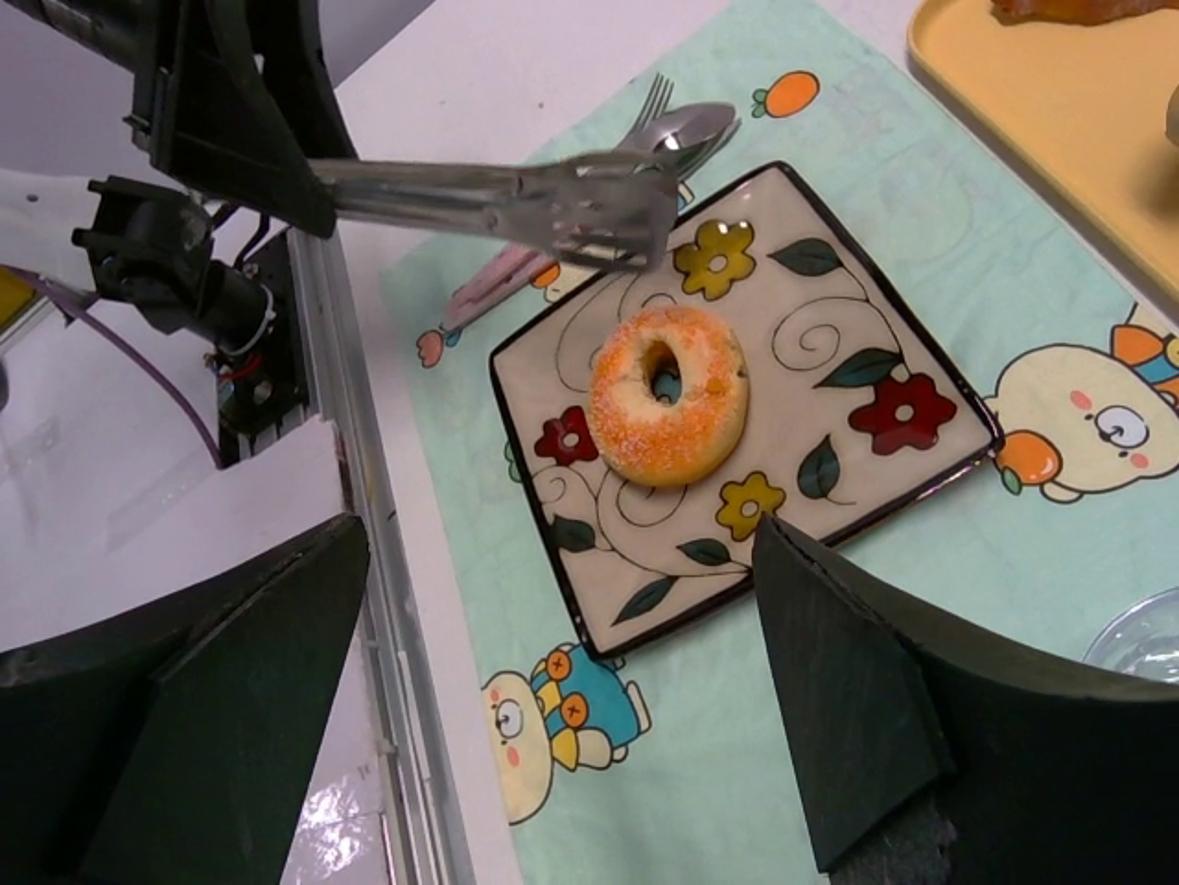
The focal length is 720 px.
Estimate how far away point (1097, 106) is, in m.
0.340
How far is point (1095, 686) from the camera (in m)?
0.068
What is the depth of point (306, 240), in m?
0.652
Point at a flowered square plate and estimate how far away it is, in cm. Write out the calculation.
Pixel: (866, 419)
Edge pixels: (537, 519), (898, 297)
Apparent span = sqrt((898 - 537)^2 + (519 - 297)^2) = 424 px
Actual span: about 21.3 cm
Depth = focal length * actual span / apparent span = 720 * 21.3 / 424 = 36.2 cm
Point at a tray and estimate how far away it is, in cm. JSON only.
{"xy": [1074, 96], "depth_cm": 34.7}
